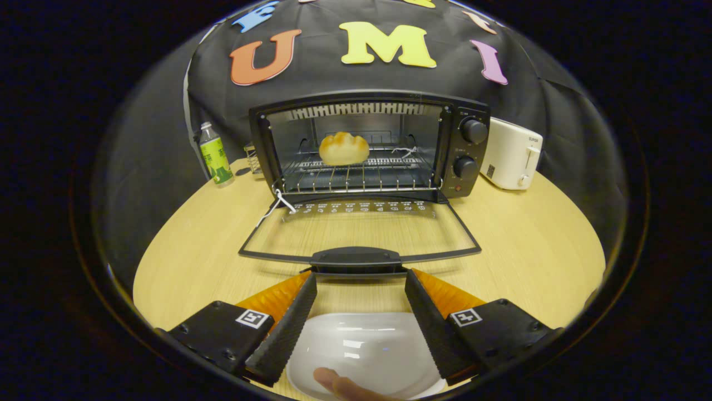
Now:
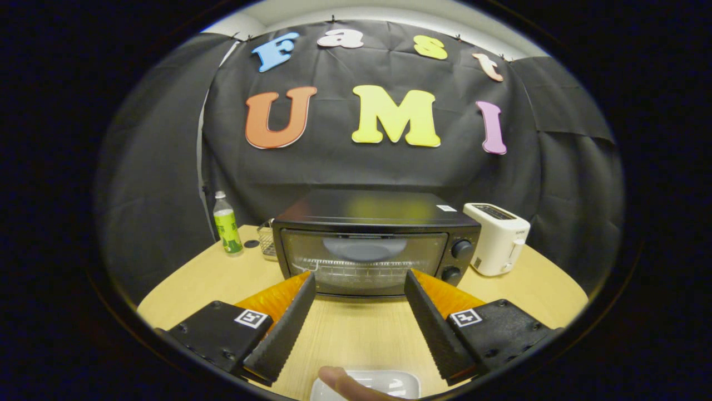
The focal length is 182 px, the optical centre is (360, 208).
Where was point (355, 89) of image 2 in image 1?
[341, 25]
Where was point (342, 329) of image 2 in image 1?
[337, 237]
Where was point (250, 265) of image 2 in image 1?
[240, 191]
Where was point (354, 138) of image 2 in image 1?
[343, 60]
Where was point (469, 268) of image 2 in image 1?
[481, 176]
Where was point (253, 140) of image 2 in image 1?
[239, 80]
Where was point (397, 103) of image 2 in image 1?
[387, 34]
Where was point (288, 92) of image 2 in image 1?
[272, 38]
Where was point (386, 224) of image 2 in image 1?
[376, 92]
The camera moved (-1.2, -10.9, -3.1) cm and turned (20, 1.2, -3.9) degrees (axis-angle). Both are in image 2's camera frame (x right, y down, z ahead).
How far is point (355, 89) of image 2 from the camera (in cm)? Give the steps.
In image 1: (341, 25)
Lens distortion: too large to triangulate
Estimated depth ~ 57.1 cm
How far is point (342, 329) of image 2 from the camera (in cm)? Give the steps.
In image 1: (337, 237)
Lens distortion: too large to triangulate
Estimated depth ~ 23.2 cm
